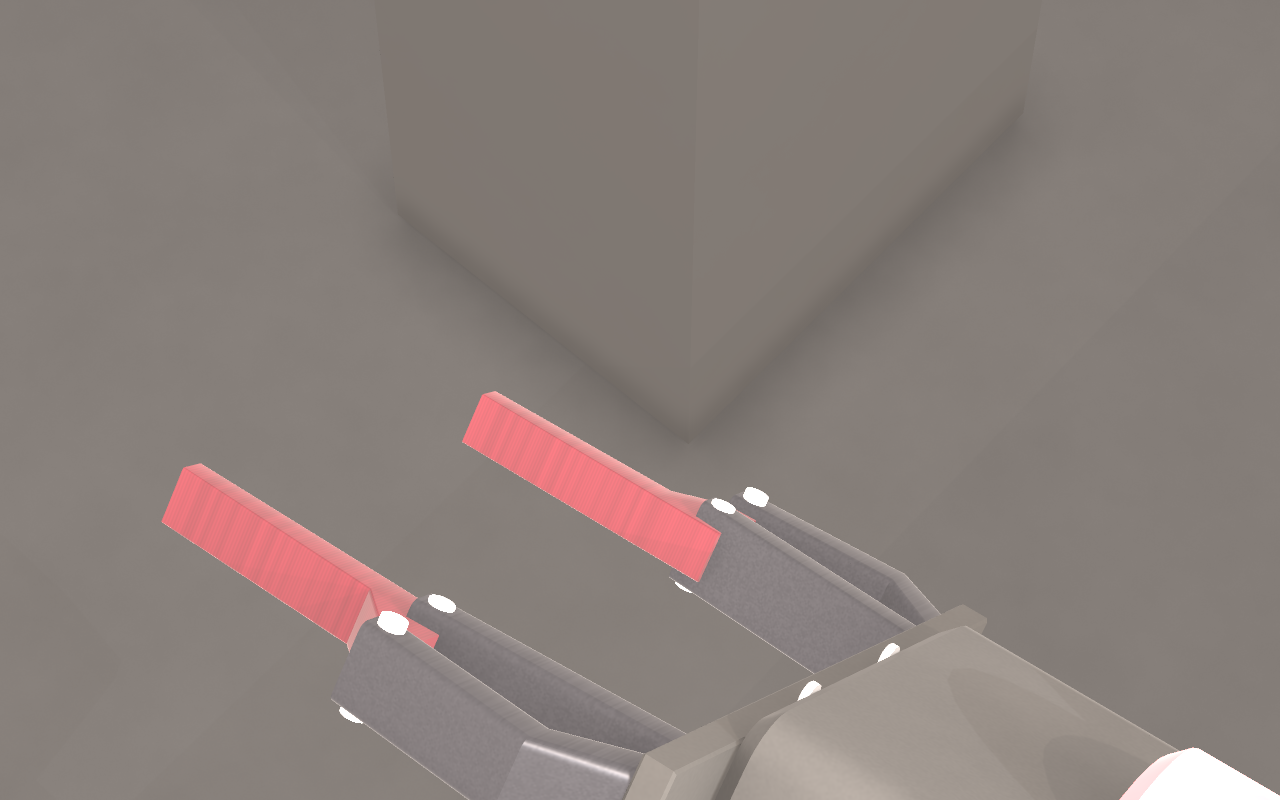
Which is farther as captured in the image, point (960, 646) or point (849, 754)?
point (960, 646)

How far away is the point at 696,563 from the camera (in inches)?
26.08

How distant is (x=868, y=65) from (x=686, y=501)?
1.055 metres

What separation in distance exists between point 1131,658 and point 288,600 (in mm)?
1248

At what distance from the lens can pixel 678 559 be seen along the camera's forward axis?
2.178ft

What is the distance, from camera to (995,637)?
5.885 ft

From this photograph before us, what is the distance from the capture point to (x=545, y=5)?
160.8cm

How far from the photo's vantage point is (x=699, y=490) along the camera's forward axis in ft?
6.011

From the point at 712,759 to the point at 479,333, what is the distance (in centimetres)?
132.8

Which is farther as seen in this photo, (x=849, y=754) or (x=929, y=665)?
(x=929, y=665)

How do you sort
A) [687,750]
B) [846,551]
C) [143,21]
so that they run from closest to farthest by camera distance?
[687,750] → [846,551] → [143,21]

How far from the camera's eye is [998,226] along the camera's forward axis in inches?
75.00

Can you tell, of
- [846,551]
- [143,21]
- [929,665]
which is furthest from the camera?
[143,21]

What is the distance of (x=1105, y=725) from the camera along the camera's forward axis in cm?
61.4

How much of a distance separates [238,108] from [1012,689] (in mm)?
1370

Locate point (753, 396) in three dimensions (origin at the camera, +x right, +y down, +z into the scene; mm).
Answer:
(57, -2, 1857)

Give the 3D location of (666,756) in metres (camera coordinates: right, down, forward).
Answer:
(0.004, 0.052, 0.544)

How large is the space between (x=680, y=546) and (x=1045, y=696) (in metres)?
0.080

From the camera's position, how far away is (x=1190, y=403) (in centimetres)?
185.5

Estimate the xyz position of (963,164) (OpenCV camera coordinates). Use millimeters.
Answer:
(167, -121, 1908)

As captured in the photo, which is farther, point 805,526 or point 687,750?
point 805,526

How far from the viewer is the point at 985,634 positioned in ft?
5.888

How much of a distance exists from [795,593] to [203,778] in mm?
1139
